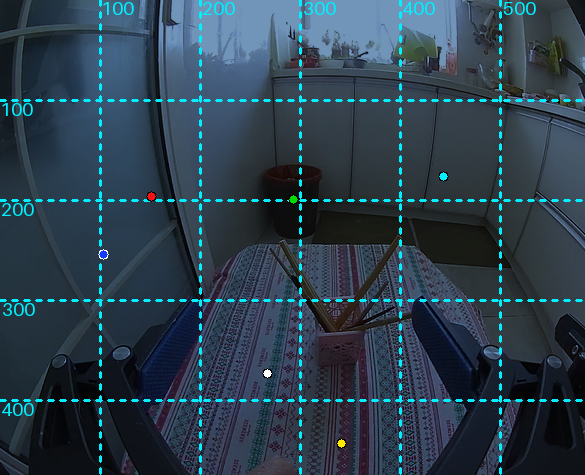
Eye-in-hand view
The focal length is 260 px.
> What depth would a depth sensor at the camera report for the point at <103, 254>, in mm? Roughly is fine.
307mm
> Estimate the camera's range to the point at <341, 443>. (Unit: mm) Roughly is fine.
280mm
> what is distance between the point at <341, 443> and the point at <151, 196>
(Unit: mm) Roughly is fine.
506mm
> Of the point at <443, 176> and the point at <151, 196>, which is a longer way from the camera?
the point at <443, 176>
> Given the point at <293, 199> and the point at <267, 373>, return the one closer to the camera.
the point at <267, 373>
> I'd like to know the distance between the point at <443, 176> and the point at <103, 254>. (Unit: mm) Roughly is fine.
1382mm
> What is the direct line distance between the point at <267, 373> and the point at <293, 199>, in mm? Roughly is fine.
836mm
